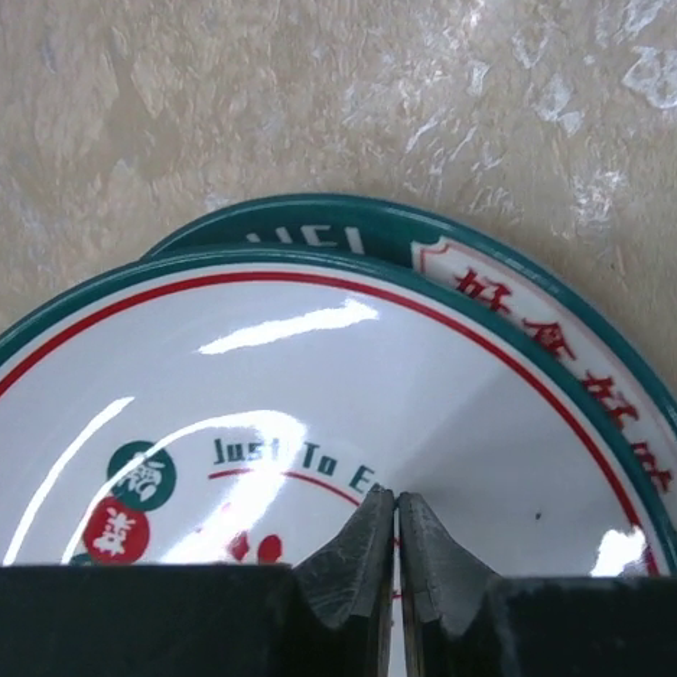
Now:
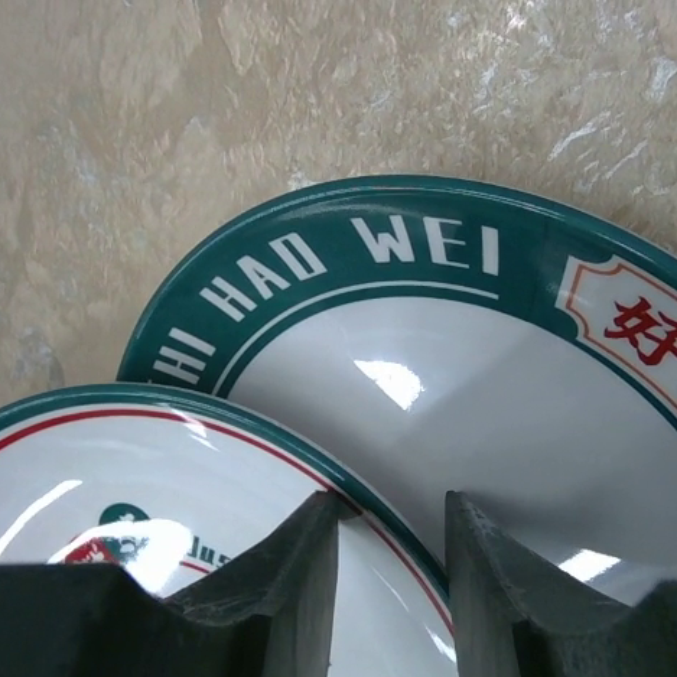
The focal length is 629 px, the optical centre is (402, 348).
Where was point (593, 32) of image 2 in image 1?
[422, 48]
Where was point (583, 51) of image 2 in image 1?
[417, 63]
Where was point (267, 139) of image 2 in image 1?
[183, 168]
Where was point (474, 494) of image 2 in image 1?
moved
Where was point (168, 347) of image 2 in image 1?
hidden
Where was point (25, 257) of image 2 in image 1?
out of view
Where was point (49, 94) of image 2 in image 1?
out of view
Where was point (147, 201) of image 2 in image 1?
[87, 237]
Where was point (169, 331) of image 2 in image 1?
hidden
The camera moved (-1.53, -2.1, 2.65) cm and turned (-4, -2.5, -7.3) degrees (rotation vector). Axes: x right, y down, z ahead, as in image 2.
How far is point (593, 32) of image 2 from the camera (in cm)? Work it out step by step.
Same point in image 1: (422, 48)
Lens distortion: small
Corrected for the turn = (422, 48) rotated by (4, 2.5, 7.3) degrees = (493, -2)
Parallax in x = 493 - 593 = -100 px
Pixels from centre = 493 - 402 = 91 px
Depth = (focal length * move right - pixels from centre * move ahead) / parallax = (629 * (-1.53) - 91 * 2.65) / (-100) = (-962.37 - 241.15) / (-100) = -1203.52 / (-100) = 12.0 cm
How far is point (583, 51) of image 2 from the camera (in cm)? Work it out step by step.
Same point in image 1: (417, 63)
Lens distortion: small
Corrected for the turn = (417, 63) rotated by (4, 2.5, 7.3) degrees = (486, 14)
Parallax in x = 486 - 583 = -97 px
Pixels from centre = 486 - 402 = 84 px
Depth = (focal length * move right - pixels from centre * move ahead) / parallax = (629 * (-1.53) - 84 * 2.65) / (-97) = (-962.37 - 222.6) / (-97) = -1184.97 / (-97) = 12.2 cm
